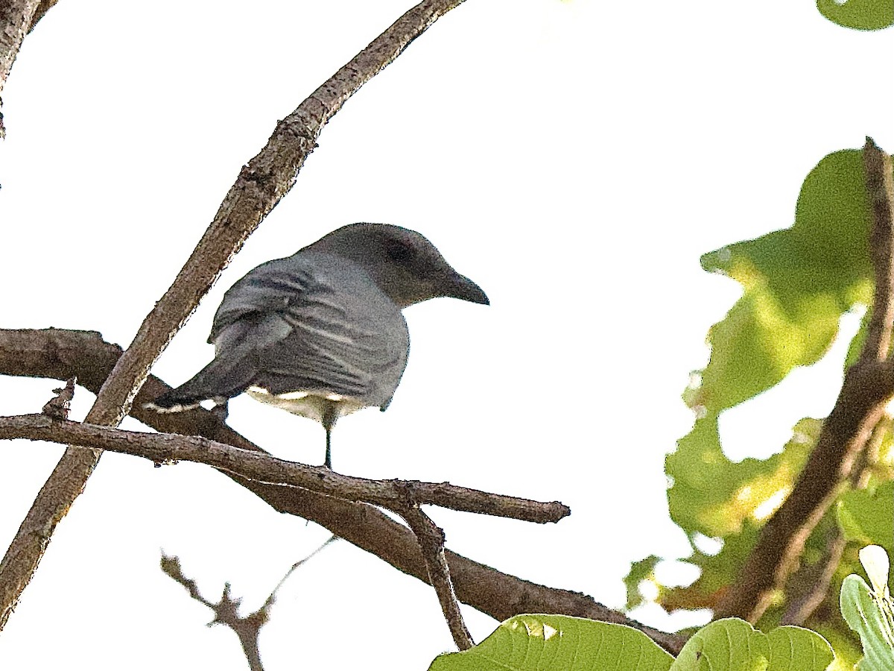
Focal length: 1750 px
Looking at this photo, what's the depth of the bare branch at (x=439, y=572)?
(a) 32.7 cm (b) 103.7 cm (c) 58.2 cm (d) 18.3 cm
c
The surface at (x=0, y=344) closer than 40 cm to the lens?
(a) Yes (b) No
b
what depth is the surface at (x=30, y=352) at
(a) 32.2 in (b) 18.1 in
a
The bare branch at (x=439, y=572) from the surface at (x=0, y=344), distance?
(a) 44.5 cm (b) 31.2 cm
b
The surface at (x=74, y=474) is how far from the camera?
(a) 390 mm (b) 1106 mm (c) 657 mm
c
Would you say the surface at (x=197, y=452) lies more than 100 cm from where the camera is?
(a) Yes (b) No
b
